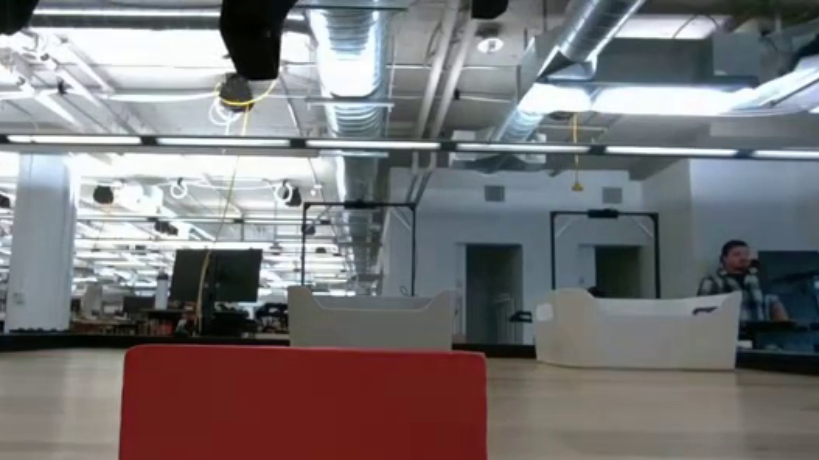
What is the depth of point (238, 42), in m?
0.29
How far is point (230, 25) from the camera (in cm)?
29.0
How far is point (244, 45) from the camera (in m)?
0.29
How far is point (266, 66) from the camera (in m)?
0.31
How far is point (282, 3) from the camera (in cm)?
27.4
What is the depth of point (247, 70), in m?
0.31
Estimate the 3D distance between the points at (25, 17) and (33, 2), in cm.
1.1
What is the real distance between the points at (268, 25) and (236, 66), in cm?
3.5
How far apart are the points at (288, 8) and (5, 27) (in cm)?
14.9
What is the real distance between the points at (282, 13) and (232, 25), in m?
0.03
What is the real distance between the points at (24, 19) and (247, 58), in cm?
14.3
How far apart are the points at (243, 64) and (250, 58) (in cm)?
0.7
